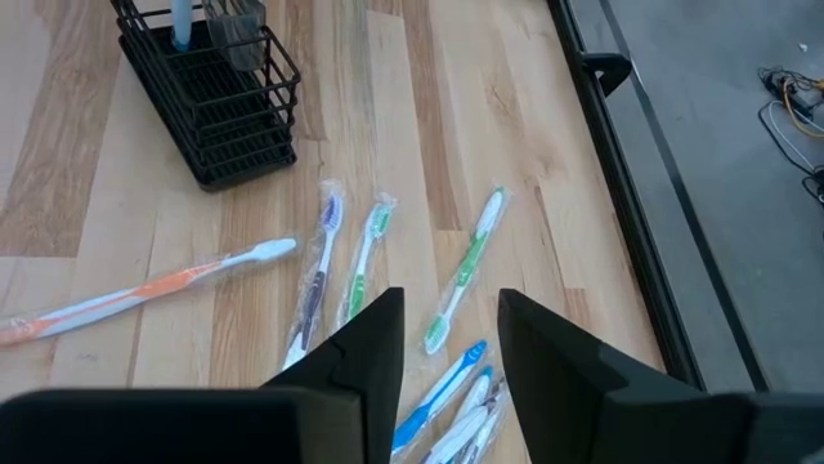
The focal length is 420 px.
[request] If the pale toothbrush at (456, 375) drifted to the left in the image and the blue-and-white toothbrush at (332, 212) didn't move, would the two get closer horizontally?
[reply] yes
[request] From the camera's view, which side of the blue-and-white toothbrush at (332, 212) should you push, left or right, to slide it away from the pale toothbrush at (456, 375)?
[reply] right
